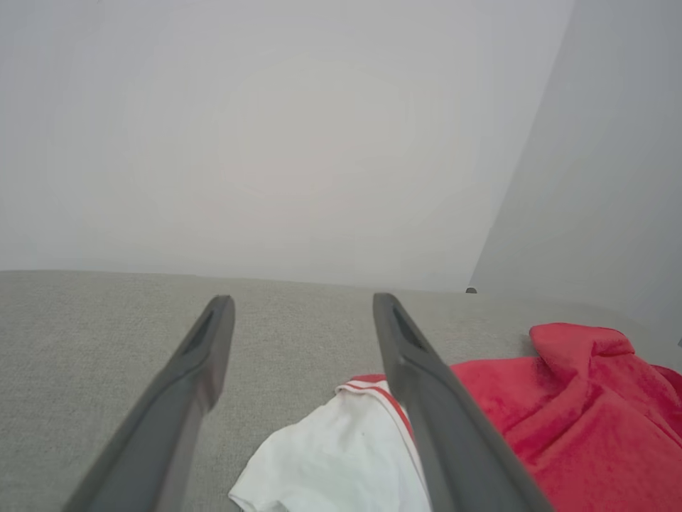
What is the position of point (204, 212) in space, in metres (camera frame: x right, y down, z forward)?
(-0.252, -0.080, 0.625)

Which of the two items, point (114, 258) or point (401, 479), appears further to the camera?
point (114, 258)

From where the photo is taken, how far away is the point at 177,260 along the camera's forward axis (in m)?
0.652

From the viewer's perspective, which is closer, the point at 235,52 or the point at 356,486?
the point at 356,486

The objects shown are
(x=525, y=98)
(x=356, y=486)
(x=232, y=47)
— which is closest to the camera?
(x=356, y=486)

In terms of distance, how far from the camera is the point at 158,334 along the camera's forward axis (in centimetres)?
32.4

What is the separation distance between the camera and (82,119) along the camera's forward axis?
0.508 meters

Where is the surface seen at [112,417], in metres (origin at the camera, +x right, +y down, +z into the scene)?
(-0.161, 0.115, 0.233)

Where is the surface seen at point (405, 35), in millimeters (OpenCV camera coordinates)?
(107, -368, 582)

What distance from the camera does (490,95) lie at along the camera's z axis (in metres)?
0.666

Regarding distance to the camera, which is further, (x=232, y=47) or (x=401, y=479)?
(x=232, y=47)

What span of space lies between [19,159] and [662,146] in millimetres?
1340

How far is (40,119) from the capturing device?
0.492 meters

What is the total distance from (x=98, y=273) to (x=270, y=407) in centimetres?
32.4

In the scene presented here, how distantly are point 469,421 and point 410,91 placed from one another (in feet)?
2.143

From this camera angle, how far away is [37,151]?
51.0 centimetres

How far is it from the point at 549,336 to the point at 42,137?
76.1 cm

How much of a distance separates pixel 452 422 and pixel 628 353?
18.29 inches

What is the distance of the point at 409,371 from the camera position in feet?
0.260

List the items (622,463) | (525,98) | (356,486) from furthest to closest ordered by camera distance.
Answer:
(525,98) > (622,463) > (356,486)

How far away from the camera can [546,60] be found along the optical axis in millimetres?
665

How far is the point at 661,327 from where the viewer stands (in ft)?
3.843

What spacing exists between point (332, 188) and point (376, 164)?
0.094 metres
